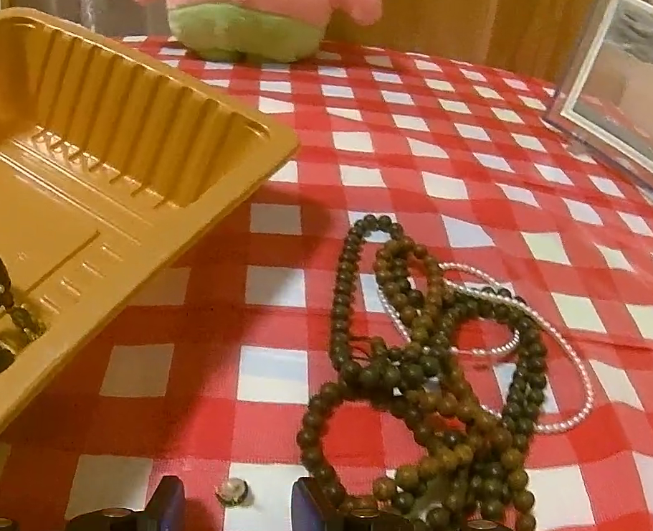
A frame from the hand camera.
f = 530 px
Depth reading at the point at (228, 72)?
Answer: 48.8 cm
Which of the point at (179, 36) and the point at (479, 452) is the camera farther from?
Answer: the point at (179, 36)
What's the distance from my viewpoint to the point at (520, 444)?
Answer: 18.9 cm
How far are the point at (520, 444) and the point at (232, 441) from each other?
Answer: 11.0 cm
